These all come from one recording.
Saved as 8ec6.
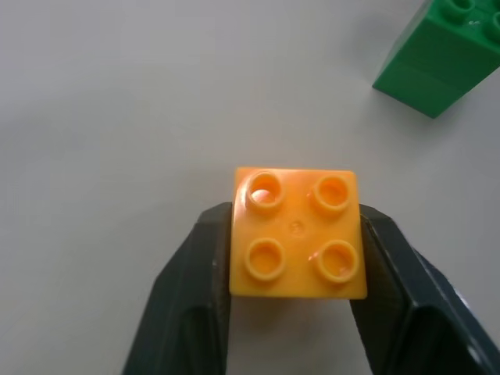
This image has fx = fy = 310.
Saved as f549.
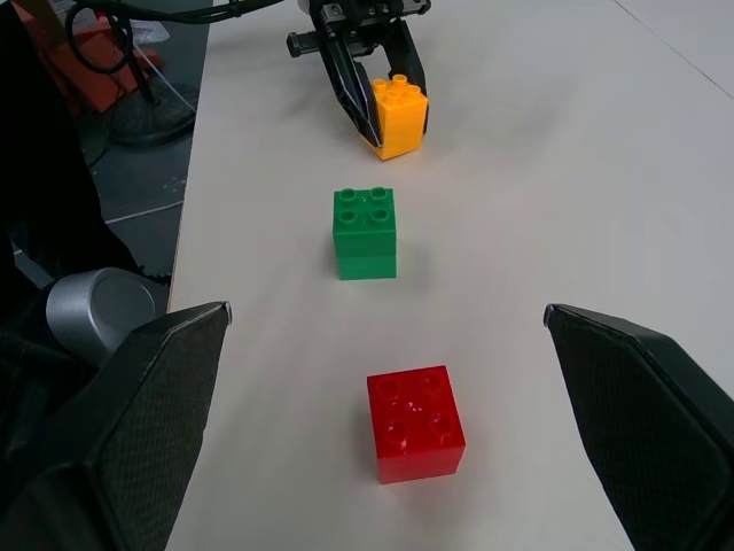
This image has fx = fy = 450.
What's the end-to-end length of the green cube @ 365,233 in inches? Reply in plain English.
It comes to about 1.8 inches.

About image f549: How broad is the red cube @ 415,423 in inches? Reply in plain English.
That'd be about 1.2 inches.

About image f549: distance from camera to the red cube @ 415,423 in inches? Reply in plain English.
6.1 inches or so.

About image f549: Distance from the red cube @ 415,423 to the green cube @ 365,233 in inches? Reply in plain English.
Looks like 3.6 inches.

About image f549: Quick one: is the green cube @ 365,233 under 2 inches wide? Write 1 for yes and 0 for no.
1

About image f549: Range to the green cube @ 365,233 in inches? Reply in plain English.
I'd say 8.4 inches.

